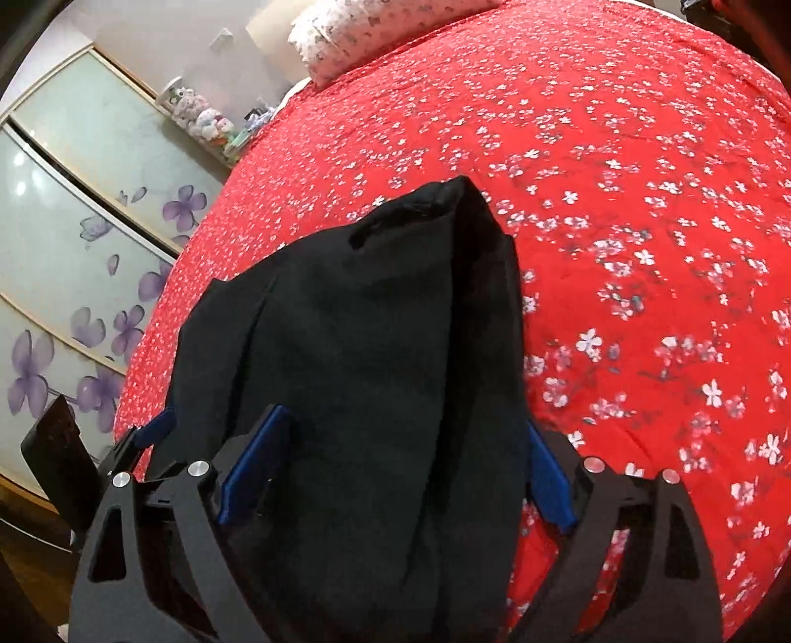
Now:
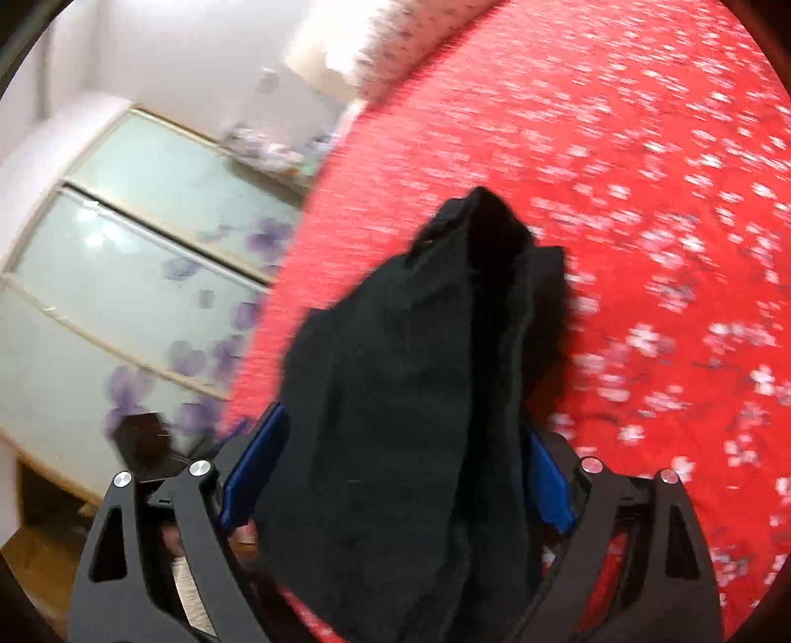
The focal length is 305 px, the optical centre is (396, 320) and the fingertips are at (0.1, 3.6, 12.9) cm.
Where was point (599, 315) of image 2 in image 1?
[541, 316]
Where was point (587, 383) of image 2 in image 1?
[527, 385]
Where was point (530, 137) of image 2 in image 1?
[482, 133]
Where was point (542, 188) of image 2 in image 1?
[486, 182]
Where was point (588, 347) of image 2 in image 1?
[528, 348]
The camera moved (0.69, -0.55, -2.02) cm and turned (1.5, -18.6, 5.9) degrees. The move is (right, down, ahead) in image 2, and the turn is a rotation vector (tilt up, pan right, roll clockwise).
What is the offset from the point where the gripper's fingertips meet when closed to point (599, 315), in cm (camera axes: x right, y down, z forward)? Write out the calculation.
In image 1: (541, 316)
Lens distortion: too large to triangulate
Estimated depth ~ 11.9 cm
Right of the camera ~ 9.4 cm
Down from the camera ~ -0.2 cm
Offset = (right, down, depth) - fingertips = (9.4, -0.2, 11.9) - (0.1, 3.6, 12.9) = (9.3, -3.8, -1.0) cm
Between the fingers? no
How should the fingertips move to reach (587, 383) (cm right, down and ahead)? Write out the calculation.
In image 1: (527, 385)
Lens distortion: too large to triangulate
Estimated depth ~ 11.2 cm
Right of the camera ~ 8.3 cm
Down from the camera ~ 2.8 cm
Offset = (right, down, depth) - fingertips = (8.3, 2.8, 11.2) - (0.1, 3.6, 12.9) = (8.2, -0.8, -1.7) cm
Between the fingers? no
